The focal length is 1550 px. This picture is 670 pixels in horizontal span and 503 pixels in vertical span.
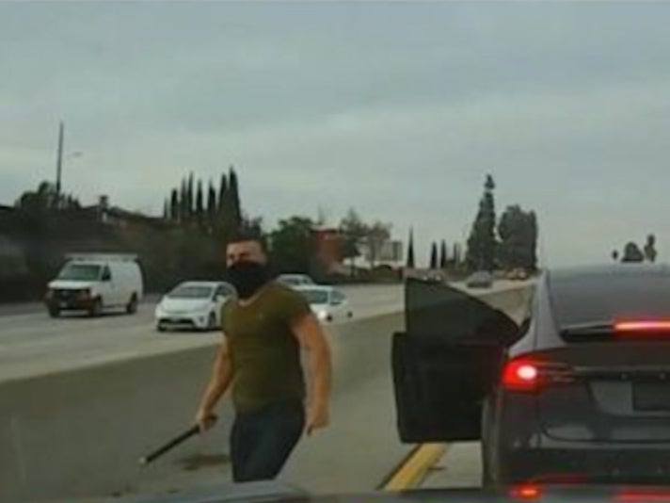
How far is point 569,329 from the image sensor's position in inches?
307

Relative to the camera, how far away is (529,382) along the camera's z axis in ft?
25.2

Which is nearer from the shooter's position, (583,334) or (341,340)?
(583,334)

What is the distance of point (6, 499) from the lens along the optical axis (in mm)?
8125

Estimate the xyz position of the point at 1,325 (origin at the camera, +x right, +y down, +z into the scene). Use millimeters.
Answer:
(-10124, 2242, 47031)

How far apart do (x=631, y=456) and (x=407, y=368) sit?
6.97 feet

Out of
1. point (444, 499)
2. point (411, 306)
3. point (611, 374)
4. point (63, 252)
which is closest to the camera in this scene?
point (444, 499)

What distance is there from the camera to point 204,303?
43.6 m

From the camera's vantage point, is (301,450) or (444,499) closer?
(444,499)

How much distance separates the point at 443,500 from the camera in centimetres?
335

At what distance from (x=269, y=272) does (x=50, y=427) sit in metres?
1.70

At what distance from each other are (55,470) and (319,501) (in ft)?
18.9

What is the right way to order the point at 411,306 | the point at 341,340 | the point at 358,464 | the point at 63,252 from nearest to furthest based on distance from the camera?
1. the point at 411,306
2. the point at 358,464
3. the point at 341,340
4. the point at 63,252

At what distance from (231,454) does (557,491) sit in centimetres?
509

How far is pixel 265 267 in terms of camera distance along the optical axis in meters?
8.12

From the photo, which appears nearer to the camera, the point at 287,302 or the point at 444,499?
the point at 444,499

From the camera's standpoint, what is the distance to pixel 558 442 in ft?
24.6

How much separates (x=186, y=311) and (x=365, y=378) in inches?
999

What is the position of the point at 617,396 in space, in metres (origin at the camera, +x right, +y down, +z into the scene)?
(1.38, 0.70, 7.54)

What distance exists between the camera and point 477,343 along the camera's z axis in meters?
9.05

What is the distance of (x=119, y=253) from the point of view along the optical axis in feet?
241

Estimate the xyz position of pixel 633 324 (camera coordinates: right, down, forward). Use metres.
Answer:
(1.50, 0.37, 7.76)

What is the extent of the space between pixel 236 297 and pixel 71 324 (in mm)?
39631
